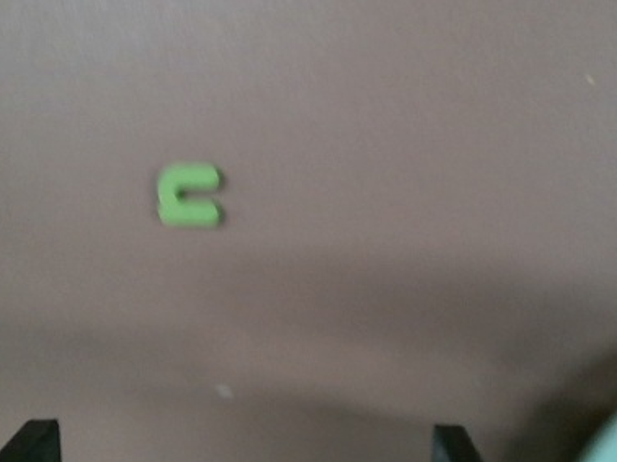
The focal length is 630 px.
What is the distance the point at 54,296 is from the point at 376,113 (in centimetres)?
15.4

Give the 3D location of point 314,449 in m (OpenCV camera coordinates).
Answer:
(0.002, 0.093, 0.272)

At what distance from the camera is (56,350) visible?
10.53 inches

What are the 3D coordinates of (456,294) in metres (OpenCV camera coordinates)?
(0.060, 0.026, 0.261)

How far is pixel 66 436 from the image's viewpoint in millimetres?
273

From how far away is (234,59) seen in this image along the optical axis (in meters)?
0.249

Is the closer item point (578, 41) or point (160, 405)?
point (578, 41)

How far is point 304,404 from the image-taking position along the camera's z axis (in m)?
0.269

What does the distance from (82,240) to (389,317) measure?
13.1cm

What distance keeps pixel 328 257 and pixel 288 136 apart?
5.2cm

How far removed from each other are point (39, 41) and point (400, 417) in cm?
21.4

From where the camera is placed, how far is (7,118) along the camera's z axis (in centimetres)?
25.4

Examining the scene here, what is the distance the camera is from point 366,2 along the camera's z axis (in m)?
0.245

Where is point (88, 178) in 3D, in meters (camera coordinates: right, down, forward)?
(-0.090, -0.021, 0.257)

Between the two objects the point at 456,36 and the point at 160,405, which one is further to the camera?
the point at 160,405

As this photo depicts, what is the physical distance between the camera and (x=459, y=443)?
13.7cm

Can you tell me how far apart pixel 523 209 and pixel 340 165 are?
76 mm

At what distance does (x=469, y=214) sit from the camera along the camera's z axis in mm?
257

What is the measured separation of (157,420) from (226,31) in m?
0.165

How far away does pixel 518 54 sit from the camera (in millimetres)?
247
